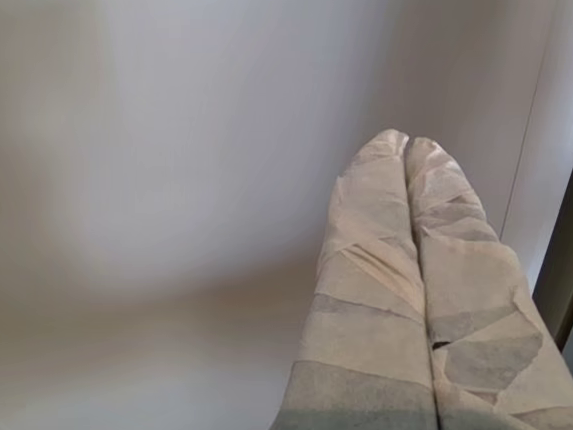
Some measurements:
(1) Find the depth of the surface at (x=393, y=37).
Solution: ~0.405 m.
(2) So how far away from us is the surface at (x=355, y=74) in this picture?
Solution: ~0.415 m.
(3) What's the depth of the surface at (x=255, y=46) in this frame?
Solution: ~0.376 m.
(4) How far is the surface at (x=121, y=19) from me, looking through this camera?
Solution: ~0.339 m.
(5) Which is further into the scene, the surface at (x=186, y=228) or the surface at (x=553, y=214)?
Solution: The surface at (x=553, y=214).
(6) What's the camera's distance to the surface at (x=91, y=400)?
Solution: ~0.552 m.
